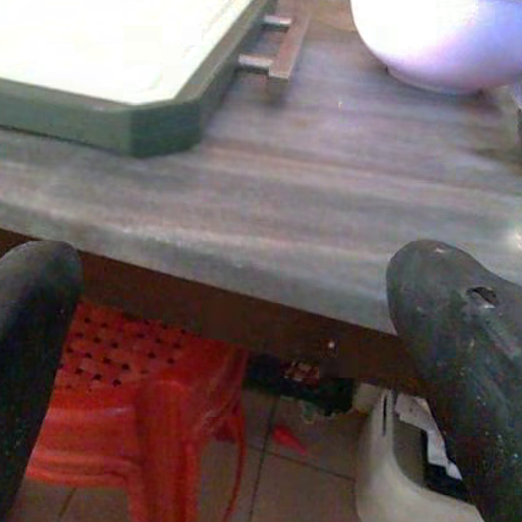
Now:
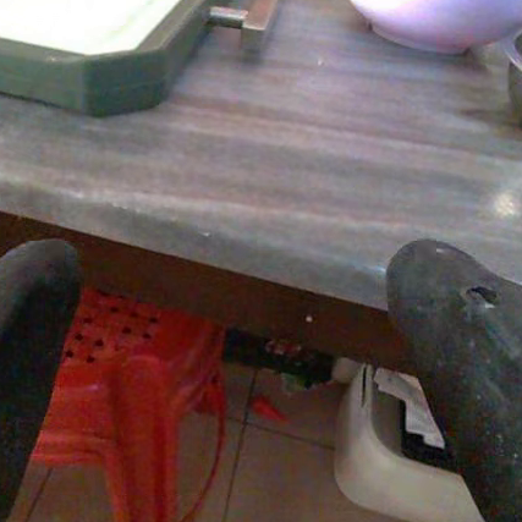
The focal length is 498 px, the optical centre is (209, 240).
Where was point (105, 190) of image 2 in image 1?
[148, 225]
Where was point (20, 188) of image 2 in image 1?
[72, 223]
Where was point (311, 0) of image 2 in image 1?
[330, 45]
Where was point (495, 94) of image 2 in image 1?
[506, 134]
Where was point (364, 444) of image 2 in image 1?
[386, 474]
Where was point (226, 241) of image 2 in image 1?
[257, 272]
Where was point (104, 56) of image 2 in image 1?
[147, 106]
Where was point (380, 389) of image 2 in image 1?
[401, 419]
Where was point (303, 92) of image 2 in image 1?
[325, 133]
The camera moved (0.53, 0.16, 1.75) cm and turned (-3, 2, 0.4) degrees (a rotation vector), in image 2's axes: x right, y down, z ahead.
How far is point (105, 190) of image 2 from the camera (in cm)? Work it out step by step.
Same point in image 1: (148, 225)
Lens distortion: small
With the camera's turn undone = (148, 225) rotated by (3, -2, -0.4) degrees = (130, 199)
Parallax in x = 130 - 105 = 25 px
Pixels from centre = 130 - 209 = -79 px
Depth = (focal length * move right - pixels from centre * move ahead) / parallax = (498 * 0.53 - (-79) * 1.75) / 25 = (263.94 - (-138.25)) / 25 = 402.19 / 25 = 16.1 cm
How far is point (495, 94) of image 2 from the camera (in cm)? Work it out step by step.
Same point in image 1: (506, 134)
Lens distortion: small
With the camera's turn undone = (506, 134) rotated by (3, -2, -0.4) degrees = (486, 107)
Parallax in y = 107 - 94 = 13 px
Pixels from centre = 107 - 240 = -133 px
Depth = (focal length * move down - pixels from centre * move ahead) / parallax = (498 * 0.16 - (-133) * 1.75) / 13 = (79.68 - (-232.75)) / 13 = 312.43 / 13 = 24.0 cm
